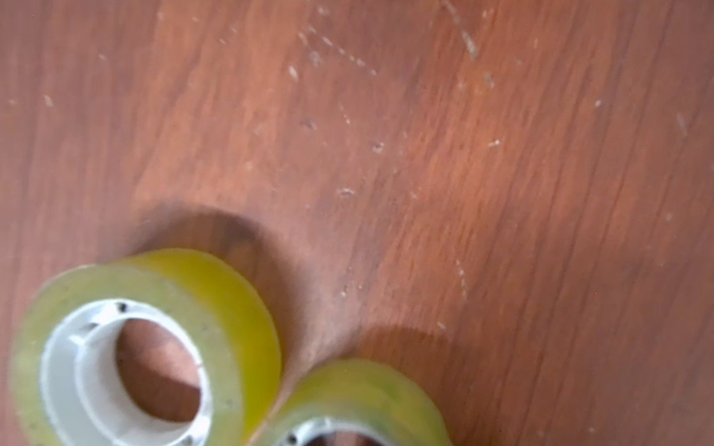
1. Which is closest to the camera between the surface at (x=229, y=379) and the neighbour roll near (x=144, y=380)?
the surface at (x=229, y=379)
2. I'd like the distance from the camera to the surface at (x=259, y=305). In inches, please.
4 inches
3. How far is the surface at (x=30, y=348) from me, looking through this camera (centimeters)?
10 centimeters
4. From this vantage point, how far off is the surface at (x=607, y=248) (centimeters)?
8 centimeters
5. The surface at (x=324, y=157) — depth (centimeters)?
10 centimeters
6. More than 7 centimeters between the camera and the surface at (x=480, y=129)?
yes
